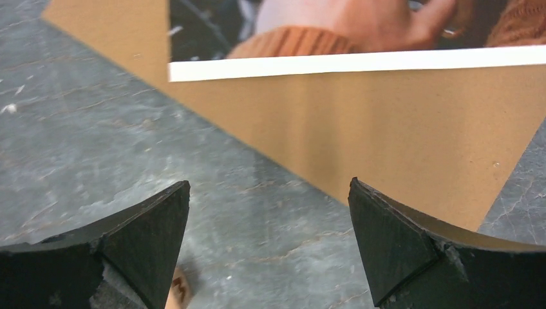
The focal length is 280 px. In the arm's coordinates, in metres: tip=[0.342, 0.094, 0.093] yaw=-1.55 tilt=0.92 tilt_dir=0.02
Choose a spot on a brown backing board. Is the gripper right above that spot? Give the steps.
Brown backing board: pixel (423, 131)
Where the gripper would land: (270, 178)
Error right in the image ~ 0.131 m
Error up in the image ~ 0.039 m
Image right, in the arm's axes = (cos(yaw), sin(yaw)) = (cos(-1.55), sin(-1.55)) = (0.021, -1.000)
Image up, in the arm's axes = (-sin(yaw), cos(yaw)) = (1.000, 0.021)
Move = error right * image right + error up * image up = 0.131 * (0.021, -1.000) + 0.039 * (1.000, 0.021) = (0.042, -0.130) m
New position = tip + move = (0.342, 0.094) + (0.042, -0.130) = (0.384, -0.036) m
Distance to move = sqrt(0.042**2 + (-0.130)**2) = 0.137 m
Lined up (within 0.02 m)? 0.137 >= 0.02, so no
